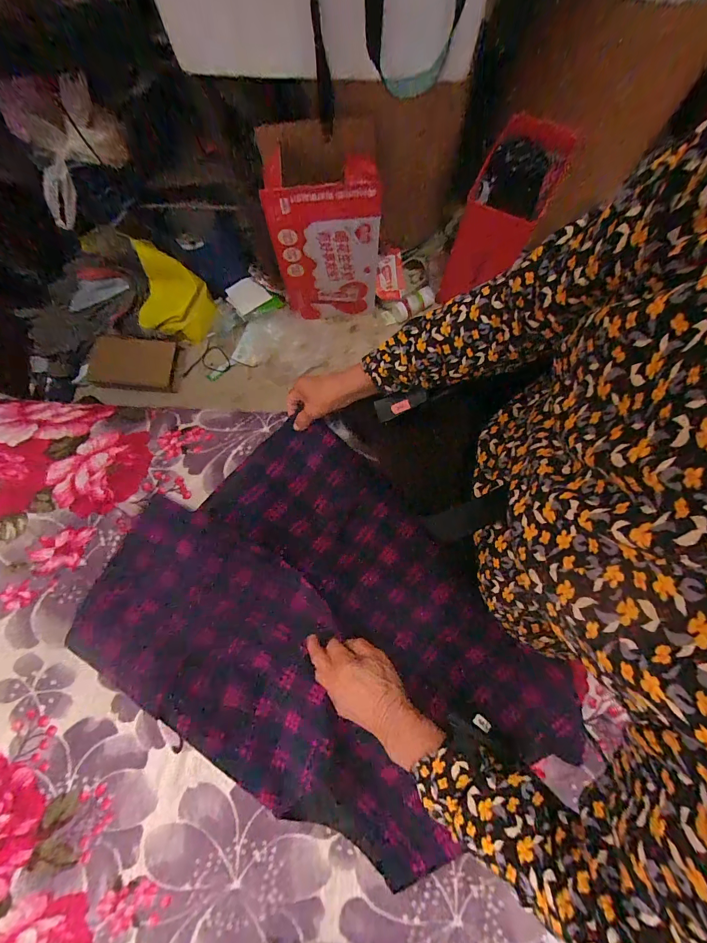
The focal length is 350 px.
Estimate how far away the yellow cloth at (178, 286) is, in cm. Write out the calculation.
Endpoints: (146, 241), (147, 332)
Actual size ~ 23.5 cm
Size in the image = sqrt((147 - 146)**2 + (332 - 241)**2) = 91 px
Depth = focal length * actual size / size in the image = 350 * 23.5 / 91 = 90.4 cm
